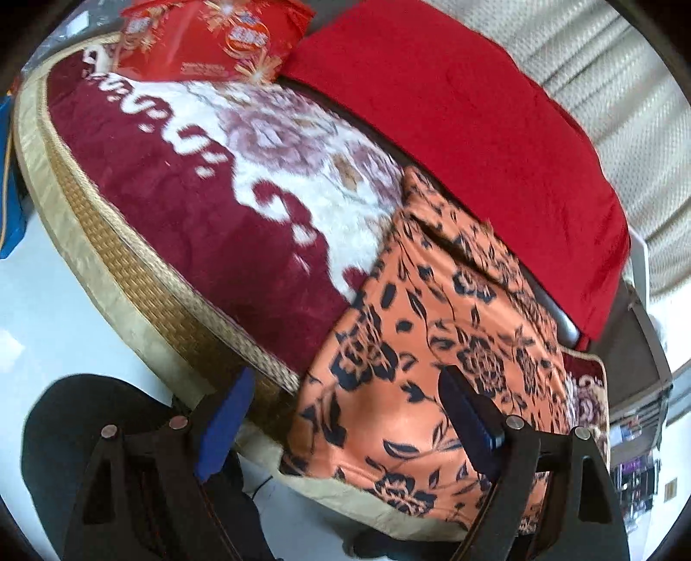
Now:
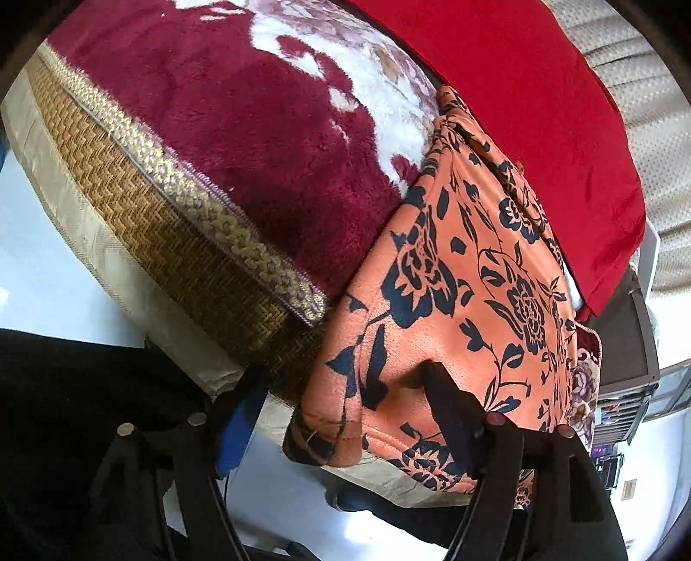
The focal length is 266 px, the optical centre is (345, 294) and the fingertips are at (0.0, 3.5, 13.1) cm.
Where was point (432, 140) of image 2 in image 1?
[386, 237]
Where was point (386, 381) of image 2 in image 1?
[345, 427]
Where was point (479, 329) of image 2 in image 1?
[421, 388]
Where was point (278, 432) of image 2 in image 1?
[274, 463]
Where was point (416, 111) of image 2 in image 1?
[373, 213]
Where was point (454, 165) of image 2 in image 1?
[405, 256]
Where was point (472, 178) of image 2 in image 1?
[426, 261]
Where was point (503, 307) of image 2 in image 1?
[451, 366]
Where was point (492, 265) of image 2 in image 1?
[442, 333]
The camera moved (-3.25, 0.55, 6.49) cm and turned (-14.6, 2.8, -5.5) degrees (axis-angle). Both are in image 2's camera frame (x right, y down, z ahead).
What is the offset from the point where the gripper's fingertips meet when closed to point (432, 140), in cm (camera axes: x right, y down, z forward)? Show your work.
In image 1: (386, 237)
Lens distortion: too large to triangulate
Estimated depth ≈ 18.2 cm
Right of the camera ≈ 7.1 cm
Down from the camera ≈ -12.5 cm
Offset = (right, down, depth) - fingertips = (7.1, -12.5, 18.2) - (0.0, 3.5, 13.1) = (7.1, -16.0, 5.1) cm
Between the fingers? no
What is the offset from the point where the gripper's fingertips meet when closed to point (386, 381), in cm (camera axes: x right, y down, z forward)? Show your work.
In image 1: (345, 427)
Lens distortion: small
With the camera's turn undone = (345, 427) rotated by (14.6, -2.8, 5.5) degrees = (324, 349)
Shift in x = 324 - 386 = -62 px
Pixels from centre = 324 - 345 = -21 px
Depth = (focal length × move right - pixels from centre × move ahead) / shift = (266 × (-3.25) - (-21) × 6.49) / (-62) = (-864.5 - (-136.29)) / (-62) = -728.21 / (-62) = 11.7 cm
Right of the camera ≈ 1.9 cm
Down from the camera ≈ 4.0 cm
Offset = (right, down, depth) - fingertips = (1.9, 4.0, 11.7) - (0.0, 3.5, 13.1) = (1.9, 0.5, -1.4) cm
Between the fingers? yes
